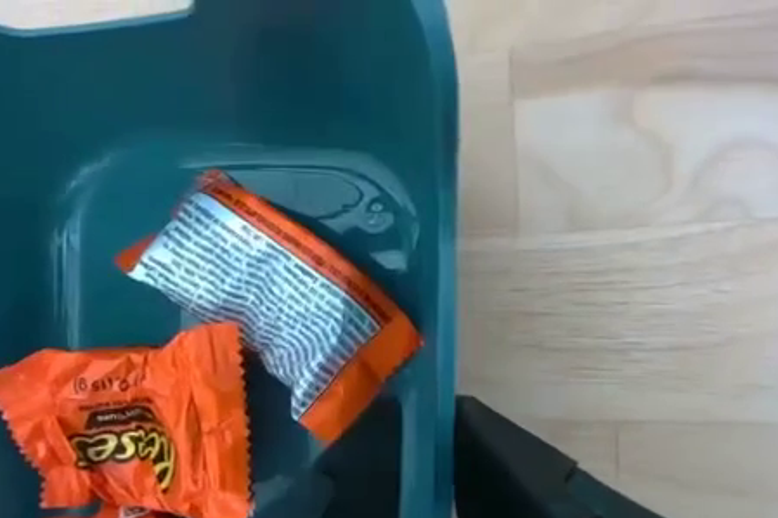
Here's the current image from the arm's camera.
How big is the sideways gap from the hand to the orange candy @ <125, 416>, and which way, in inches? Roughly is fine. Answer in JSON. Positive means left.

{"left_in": 3}

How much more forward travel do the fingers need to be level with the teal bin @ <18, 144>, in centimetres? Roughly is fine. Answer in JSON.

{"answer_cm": 6}

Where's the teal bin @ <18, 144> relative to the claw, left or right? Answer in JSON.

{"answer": "left"}

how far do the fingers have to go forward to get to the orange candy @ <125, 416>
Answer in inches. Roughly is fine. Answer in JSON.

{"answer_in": 1}

